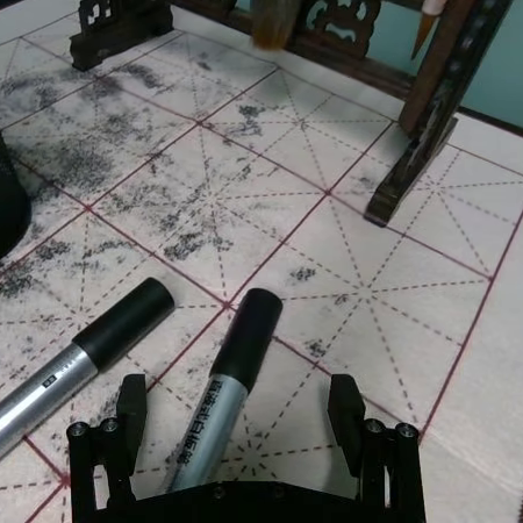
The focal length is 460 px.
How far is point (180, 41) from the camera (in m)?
0.39
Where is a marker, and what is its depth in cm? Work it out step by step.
Pixel: (97, 348)
Edges: (7, 396), (33, 426)
Span in the image = √((33 - 7)² + (426 - 396)²) = 40 px
Actual span ≈ 1.5 cm
Depth = focal length · actual span / span in the image = 460 · 1.5 / 40 = 17.2 cm
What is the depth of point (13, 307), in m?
0.22
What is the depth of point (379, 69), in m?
0.26
